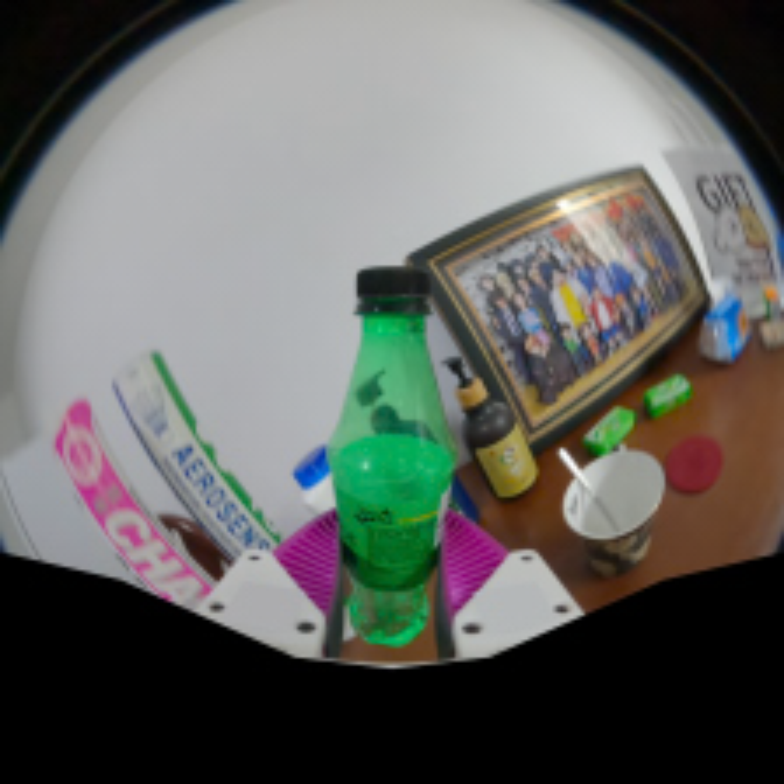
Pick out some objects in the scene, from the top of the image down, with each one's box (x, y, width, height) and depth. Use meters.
1. framed group photo: [406, 168, 301, 284]; 0.405 m
2. green small packet: [584, 406, 53, 49]; 0.336 m
3. blue bottle cap: [294, 444, 35, 46]; 0.314 m
4. paper cup: [564, 448, 101, 130]; 0.202 m

